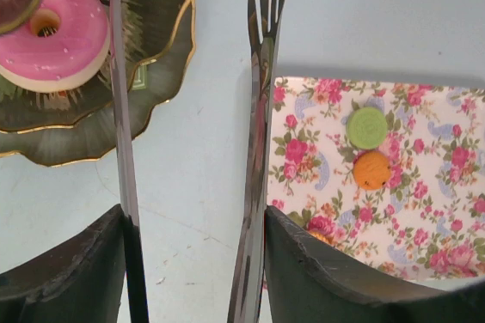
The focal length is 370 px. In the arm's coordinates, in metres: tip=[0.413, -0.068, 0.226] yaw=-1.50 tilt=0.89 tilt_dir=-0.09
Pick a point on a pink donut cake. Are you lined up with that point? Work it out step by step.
Pink donut cake: at (49, 56)
Spot straight below the gripper: (155, 185)
Error right in the image ≈ -0.068 m
Error up in the image ≈ 0.078 m
Image right, in the arm's axes = (cos(yaw), sin(yaw)) = (cos(-1.50), sin(-1.50)) = (0.071, -0.997)
Image up, in the arm's axes = (-sin(yaw), cos(yaw)) = (0.997, 0.071)
Move = error right × image right + error up × image up = -0.068 × (0.071, -0.997) + 0.078 × (0.997, 0.071) = (0.073, 0.073) m
Target = tip + move = (0.413, -0.068) + (0.073, 0.073) = (0.486, 0.005) m
Length of the move = √(0.073² + 0.073²) = 0.103 m
Lined up (within 0.02 m)? 0.103 ≥ 0.02, so no
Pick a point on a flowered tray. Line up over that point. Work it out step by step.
Flowered tray: at (414, 228)
Spot straight below the gripper: (155, 185)
Error right in the image ≈ 0.288 m
Error up in the image ≈ -0.052 m
Image right, in the arm's axes = (cos(yaw), sin(yaw)) = (cos(-1.50), sin(-1.50)) = (0.071, -0.997)
Image up, in the arm's axes = (-sin(yaw), cos(yaw)) = (0.997, 0.071)
Move = error right × image right + error up × image up = 0.288 × (0.071, -0.997) + (-0.052) × (0.997, 0.071) = (-0.031, -0.291) m
Target = tip + move = (0.413, -0.068) + (-0.031, -0.291) = (0.382, -0.359) m
Length of the move = √((-0.031)² + (-0.291)²) = 0.293 m
Lined up before the move (within 0.02 m)? 0.293 ≥ 0.02, so no
